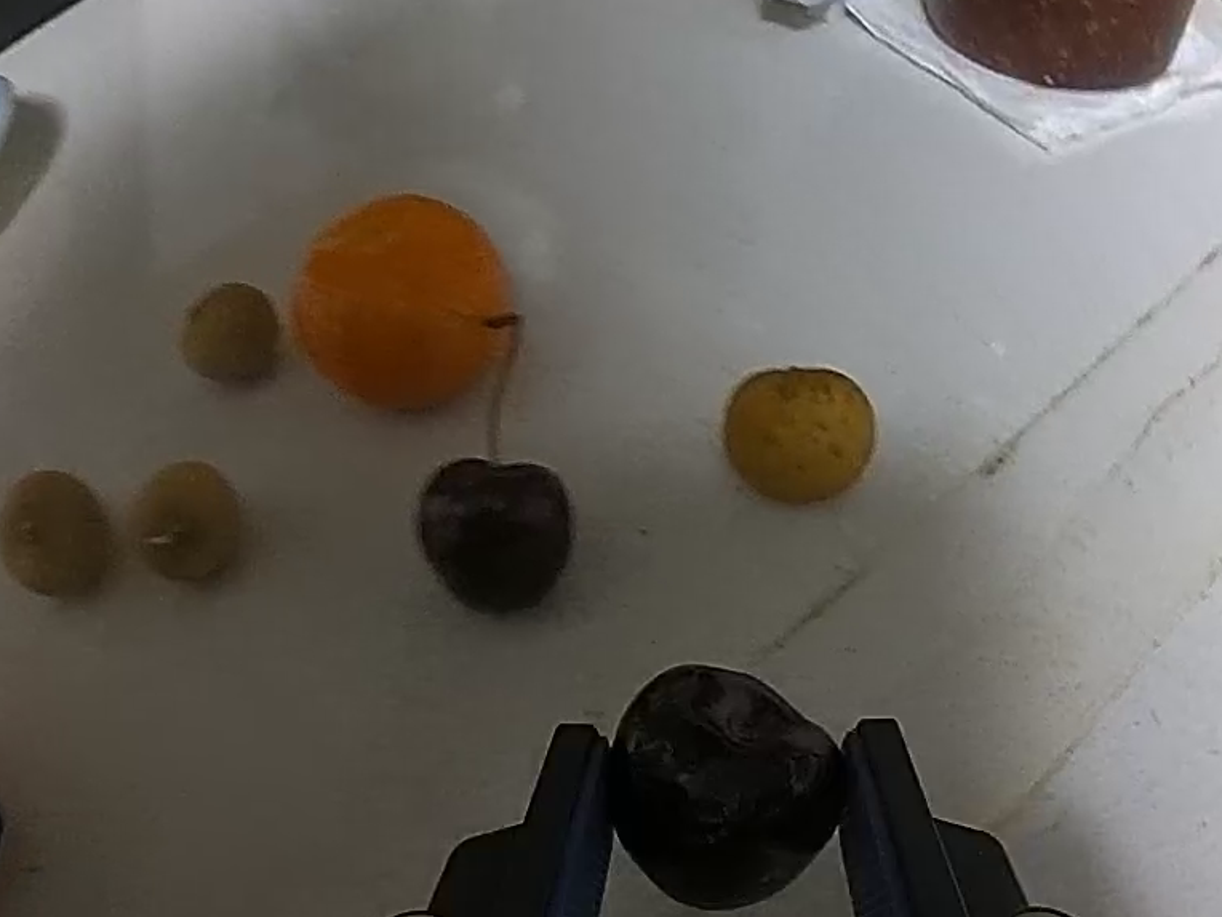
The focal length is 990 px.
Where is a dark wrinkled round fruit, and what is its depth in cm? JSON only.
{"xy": [730, 788], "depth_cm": 11.1}
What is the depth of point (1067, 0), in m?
0.24
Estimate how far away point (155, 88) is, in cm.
31.0
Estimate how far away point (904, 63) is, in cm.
28.6
